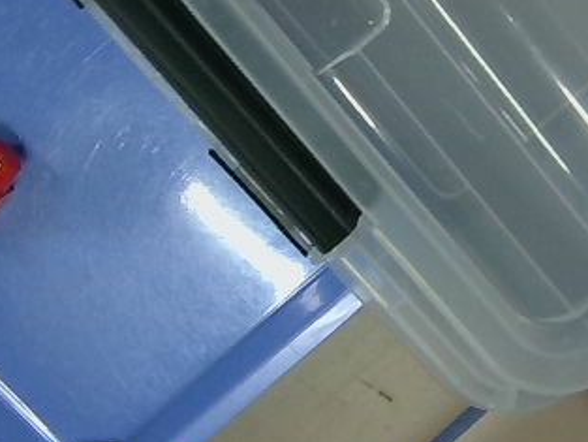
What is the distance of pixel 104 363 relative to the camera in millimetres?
517

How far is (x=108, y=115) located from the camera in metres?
0.481

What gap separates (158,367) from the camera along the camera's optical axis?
0.518m

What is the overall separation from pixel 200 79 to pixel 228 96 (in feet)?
0.037

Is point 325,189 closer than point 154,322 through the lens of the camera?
Yes

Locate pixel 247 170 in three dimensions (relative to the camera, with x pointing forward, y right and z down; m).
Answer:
(0.311, -0.017, -0.018)

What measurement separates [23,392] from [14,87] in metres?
0.177

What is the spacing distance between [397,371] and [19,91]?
26.7 centimetres

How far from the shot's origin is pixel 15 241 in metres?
0.499

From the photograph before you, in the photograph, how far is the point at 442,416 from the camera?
0.525 meters

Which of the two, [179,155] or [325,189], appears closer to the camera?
[325,189]

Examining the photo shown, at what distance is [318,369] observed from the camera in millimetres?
518

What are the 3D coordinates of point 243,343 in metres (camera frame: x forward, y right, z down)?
(0.512, -0.029, 0.070)

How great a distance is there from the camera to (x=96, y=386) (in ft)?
1.708

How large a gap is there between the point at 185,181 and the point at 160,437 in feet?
0.481

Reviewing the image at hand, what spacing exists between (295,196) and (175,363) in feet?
0.777

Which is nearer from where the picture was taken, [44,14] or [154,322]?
[44,14]

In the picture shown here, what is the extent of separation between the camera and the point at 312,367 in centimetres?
51.8

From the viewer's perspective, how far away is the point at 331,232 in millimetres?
311

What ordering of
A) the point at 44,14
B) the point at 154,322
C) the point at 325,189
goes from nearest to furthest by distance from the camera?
the point at 325,189
the point at 44,14
the point at 154,322

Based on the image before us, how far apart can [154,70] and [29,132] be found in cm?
20.2

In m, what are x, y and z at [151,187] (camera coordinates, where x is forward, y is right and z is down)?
(0.491, -0.080, -0.019)

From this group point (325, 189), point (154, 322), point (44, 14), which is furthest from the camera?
point (154, 322)
